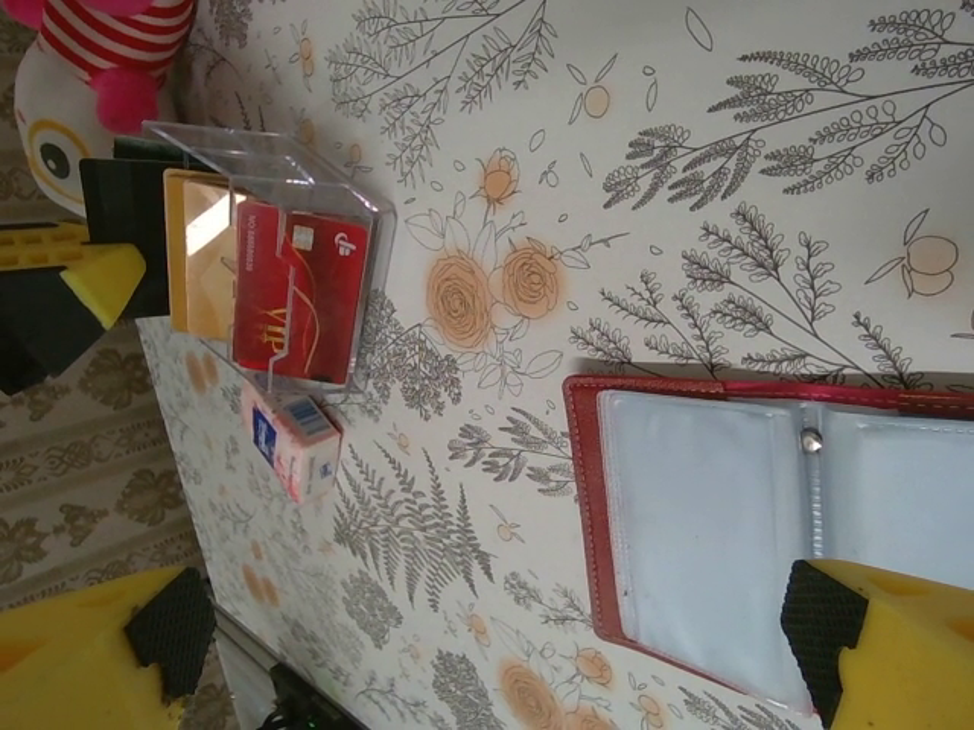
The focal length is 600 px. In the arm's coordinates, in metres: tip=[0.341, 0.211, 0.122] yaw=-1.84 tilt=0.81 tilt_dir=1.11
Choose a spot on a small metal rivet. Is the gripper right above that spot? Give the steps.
Small metal rivet: pixel (810, 437)
Going straight down, the gripper lands at: (762, 414)
Error right in the picture ≈ 0.012 m
Error up in the picture ≈ -0.004 m
Picture right, in the arm's axes = (cos(yaw), sin(yaw)) = (cos(-1.84), sin(-1.84)) = (-0.266, -0.964)
Picture up, in the arm's axes = (-sin(yaw), cos(yaw)) = (0.964, -0.266)
Move = error right × picture right + error up × picture up = 0.012 × (-0.266, -0.964) + (-0.004) × (0.964, -0.266) = (-0.007, -0.011) m
New position = tip + move = (0.341, 0.211) + (-0.007, -0.011) = (0.334, 0.200) m
Distance to move = √((-0.007)² + (-0.011)²) = 0.013 m
Lined up (within 0.02 m)? 0.013 < 0.02, so yes
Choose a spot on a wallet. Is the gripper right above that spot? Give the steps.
Wallet: pixel (716, 485)
Going straight down, the gripper lands at: (762, 414)
Error right in the picture ≈ -0.011 m
Error up in the picture ≈ -0.026 m
Picture right, in the arm's axes = (cos(yaw), sin(yaw)) = (cos(-1.84), sin(-1.84)) = (-0.266, -0.964)
Picture up, in the arm's axes = (-sin(yaw), cos(yaw)) = (0.964, -0.266)
Move = error right × picture right + error up × picture up = -0.011 × (-0.266, -0.964) + (-0.026) × (0.964, -0.266) = (-0.022, 0.018) m
New position = tip + move = (0.341, 0.211) + (-0.022, 0.018) = (0.319, 0.229) m
Distance to move = √((-0.022)² + 0.018²) = 0.028 m
Lined up (within 0.02 m)? 0.028 ≥ 0.02, so no
